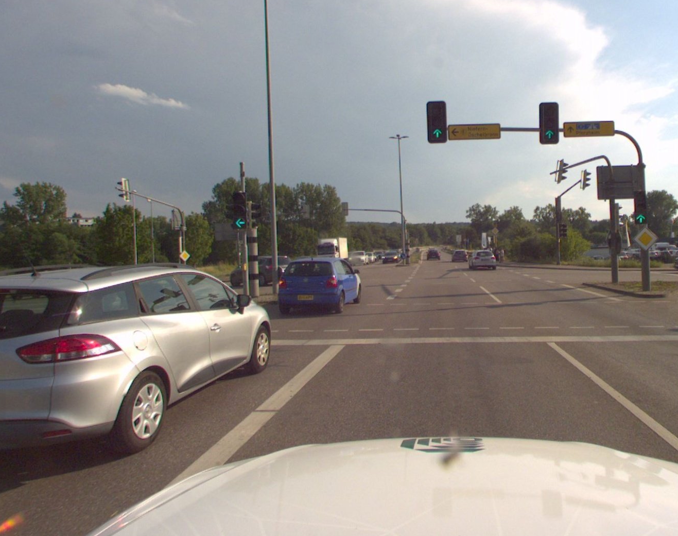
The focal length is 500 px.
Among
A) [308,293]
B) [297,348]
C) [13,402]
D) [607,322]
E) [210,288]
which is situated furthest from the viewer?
[308,293]

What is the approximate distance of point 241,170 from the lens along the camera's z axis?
1610cm

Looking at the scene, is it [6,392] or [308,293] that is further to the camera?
[308,293]

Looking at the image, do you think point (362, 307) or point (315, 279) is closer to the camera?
point (315, 279)

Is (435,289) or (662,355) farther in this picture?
(435,289)

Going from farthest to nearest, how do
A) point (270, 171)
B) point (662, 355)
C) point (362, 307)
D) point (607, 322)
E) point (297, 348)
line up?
point (270, 171), point (362, 307), point (607, 322), point (297, 348), point (662, 355)

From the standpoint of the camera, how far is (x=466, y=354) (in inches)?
282

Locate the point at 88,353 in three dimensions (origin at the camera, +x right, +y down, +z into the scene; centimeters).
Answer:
(-167, 57, 388)

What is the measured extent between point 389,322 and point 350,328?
105 centimetres

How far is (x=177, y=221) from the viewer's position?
39.2 m

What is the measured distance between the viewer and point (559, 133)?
15233 millimetres

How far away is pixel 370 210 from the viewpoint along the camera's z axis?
49.7 m

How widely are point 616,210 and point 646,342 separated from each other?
13927 millimetres

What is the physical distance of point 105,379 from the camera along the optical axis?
390 cm

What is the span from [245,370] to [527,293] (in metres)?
12.9

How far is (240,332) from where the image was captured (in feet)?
20.4

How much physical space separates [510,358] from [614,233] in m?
15.3

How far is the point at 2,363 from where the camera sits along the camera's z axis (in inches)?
138

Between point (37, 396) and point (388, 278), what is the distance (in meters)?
25.3

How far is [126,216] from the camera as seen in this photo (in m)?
60.9

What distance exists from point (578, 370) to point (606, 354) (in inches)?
43.5

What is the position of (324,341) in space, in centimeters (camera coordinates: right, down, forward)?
(-19, 126, 902)

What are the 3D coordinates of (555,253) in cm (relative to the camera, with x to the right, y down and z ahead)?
(1955, -126, 4213)
